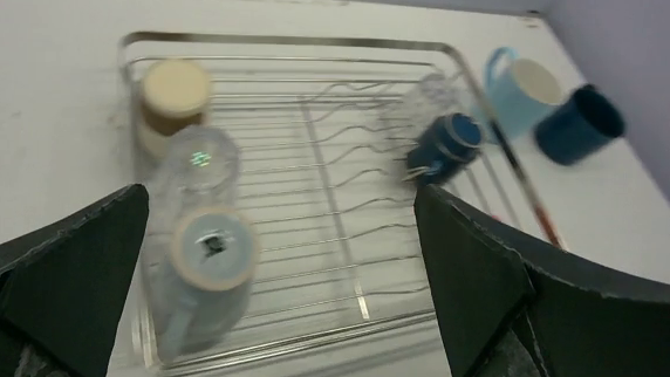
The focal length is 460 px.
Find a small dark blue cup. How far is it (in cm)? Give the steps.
Pixel: (574, 141)
Endpoints: (549, 157), (611, 101)
Size in pixels = sqrt((611 - 549)**2 + (157 - 101)**2) = 84 px
True size ~ 12.0 cm
Depth = focal length * true size / size in pixels = 460 * 12.0 / 84 = 65.7 cm
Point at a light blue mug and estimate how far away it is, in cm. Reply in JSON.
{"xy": [522, 93], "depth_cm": 57.2}
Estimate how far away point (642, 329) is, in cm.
5.8
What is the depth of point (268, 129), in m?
0.556
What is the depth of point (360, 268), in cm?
49.0
